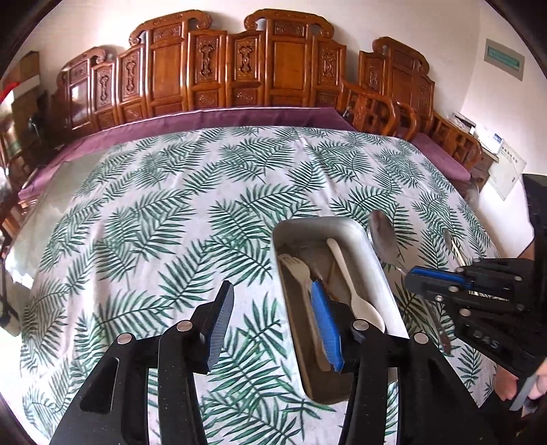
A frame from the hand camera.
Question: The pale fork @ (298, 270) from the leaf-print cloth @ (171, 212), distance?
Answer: 22.9 centimeters

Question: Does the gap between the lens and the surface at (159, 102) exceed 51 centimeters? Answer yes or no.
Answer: yes

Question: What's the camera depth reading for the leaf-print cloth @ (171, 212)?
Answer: 32.5 centimeters

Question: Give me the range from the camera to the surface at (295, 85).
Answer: 99.8 centimeters

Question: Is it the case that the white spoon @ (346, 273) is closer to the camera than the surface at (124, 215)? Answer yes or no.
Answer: yes

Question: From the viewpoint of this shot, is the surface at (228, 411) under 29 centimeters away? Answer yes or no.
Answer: yes

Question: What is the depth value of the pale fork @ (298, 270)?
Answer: 25.3 centimeters

